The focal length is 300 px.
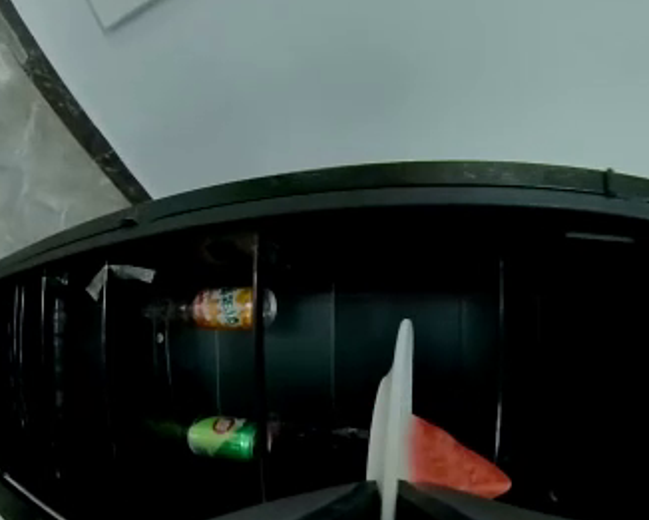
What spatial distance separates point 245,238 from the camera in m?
0.27

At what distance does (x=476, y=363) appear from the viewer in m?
0.36

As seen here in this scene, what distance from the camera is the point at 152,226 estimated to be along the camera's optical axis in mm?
269

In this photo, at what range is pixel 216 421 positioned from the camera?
406 mm

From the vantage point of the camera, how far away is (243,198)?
240 mm

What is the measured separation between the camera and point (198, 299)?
1.497 ft

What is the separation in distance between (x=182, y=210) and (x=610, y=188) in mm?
326

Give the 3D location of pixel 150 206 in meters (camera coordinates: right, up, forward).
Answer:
(-0.160, 0.054, 0.275)

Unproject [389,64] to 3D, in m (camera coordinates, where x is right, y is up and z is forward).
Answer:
(0.095, 0.336, 0.485)

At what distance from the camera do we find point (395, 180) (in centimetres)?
20.2

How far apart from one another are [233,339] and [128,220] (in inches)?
10.37

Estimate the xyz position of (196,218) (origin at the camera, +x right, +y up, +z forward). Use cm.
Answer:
(-10.6, 3.7, 25.2)

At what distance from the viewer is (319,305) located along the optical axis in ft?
1.49

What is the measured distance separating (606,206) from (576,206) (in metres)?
0.02

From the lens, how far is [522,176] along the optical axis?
0.571 feet

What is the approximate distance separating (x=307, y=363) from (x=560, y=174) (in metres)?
0.39
